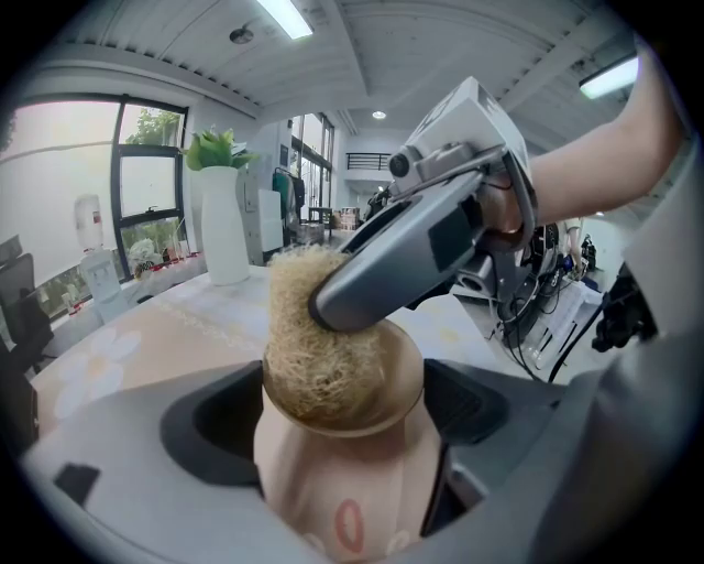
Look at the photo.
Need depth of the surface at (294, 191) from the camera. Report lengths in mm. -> Approximately 3206 mm.
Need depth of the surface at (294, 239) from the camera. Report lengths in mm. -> Approximately 3500 mm.
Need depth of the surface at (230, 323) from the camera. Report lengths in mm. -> Approximately 195 mm.
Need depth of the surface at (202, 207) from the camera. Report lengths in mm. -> Approximately 237 mm.
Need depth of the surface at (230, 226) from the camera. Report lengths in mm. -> Approximately 273 mm.
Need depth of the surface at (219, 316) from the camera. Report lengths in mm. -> Approximately 203 mm.
